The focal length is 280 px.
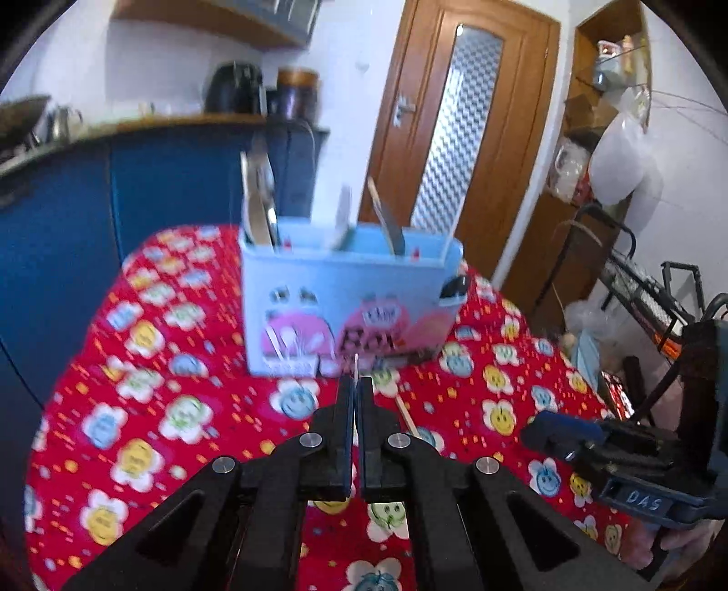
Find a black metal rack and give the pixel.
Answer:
(637,282)

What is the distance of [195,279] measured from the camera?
0.996 feet

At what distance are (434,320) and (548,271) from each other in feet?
3.727

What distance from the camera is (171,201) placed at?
0.602 metres

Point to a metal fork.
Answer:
(356,363)

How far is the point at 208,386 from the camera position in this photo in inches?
7.67

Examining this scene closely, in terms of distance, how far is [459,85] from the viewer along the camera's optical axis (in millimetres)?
1045

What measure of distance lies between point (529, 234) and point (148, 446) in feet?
5.139

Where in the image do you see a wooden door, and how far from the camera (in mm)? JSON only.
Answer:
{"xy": [446, 136], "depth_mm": 1225}

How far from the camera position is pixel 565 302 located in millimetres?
723

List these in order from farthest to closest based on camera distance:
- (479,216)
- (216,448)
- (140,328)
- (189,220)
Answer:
(479,216) → (189,220) → (140,328) → (216,448)

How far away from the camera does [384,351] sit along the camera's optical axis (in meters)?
0.238

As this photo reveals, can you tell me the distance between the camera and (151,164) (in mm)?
477

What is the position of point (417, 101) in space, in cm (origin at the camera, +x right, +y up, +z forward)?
(31.2, 110.6, 115.0)

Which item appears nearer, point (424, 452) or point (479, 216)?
point (424, 452)

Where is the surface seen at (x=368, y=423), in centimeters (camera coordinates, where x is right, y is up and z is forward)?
(0.4, -3.8, 9.0)

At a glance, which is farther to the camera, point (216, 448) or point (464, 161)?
point (464, 161)

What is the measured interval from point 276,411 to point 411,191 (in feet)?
4.881

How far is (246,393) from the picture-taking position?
199 millimetres

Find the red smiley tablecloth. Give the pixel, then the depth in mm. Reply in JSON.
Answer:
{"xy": [159, 409], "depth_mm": 163}

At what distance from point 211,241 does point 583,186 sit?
1263 mm

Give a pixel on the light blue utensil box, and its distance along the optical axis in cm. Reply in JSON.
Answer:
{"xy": [345, 296], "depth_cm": 19.1}
